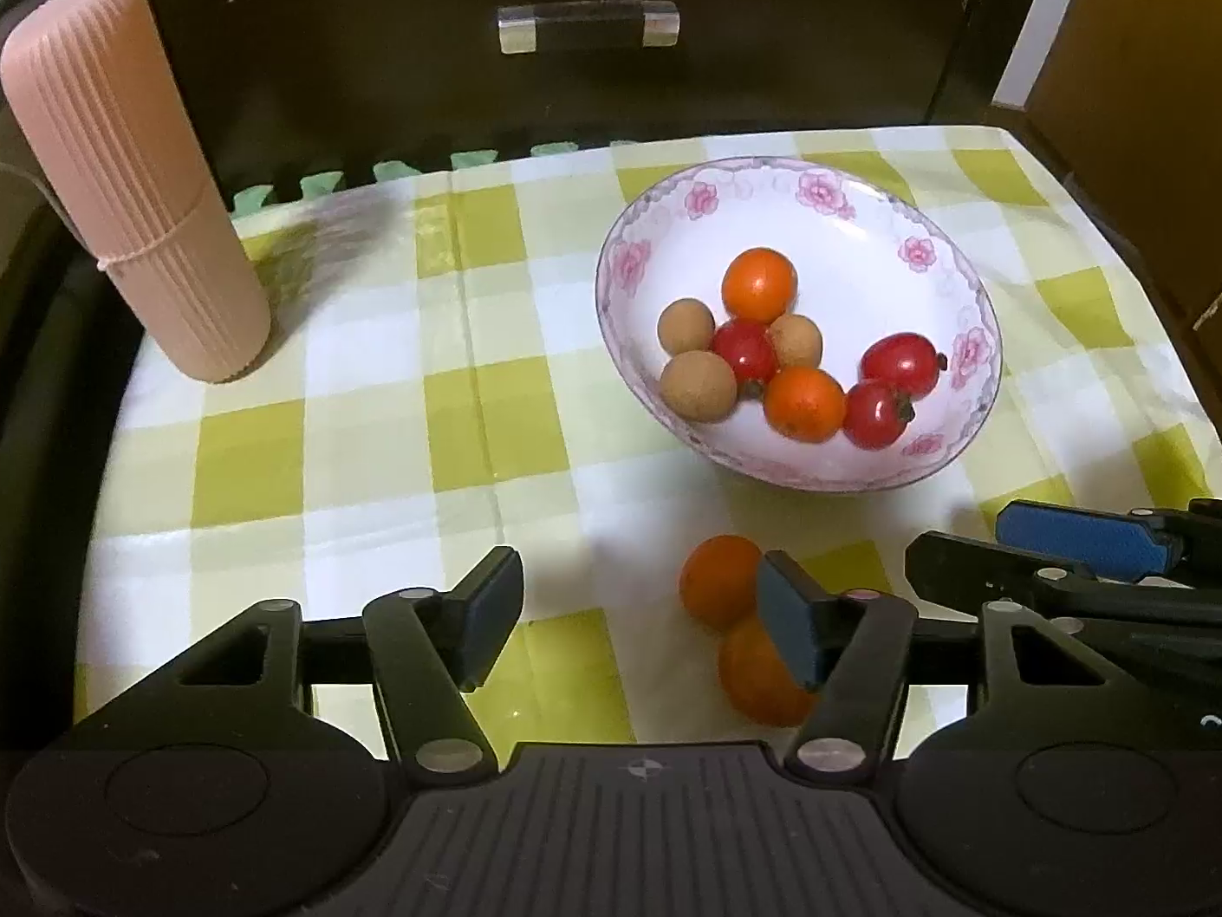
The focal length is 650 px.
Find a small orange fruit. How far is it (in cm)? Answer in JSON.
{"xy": [720, 569], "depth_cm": 21.4}
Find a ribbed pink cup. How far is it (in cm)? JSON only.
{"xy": [180, 295], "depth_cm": 20.5}
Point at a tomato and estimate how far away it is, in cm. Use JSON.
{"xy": [907, 362], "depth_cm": 25.4}
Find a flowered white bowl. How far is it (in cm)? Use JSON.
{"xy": [879, 272], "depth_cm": 30.7}
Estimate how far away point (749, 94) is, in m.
0.343
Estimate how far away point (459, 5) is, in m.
0.266
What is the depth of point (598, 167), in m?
0.341
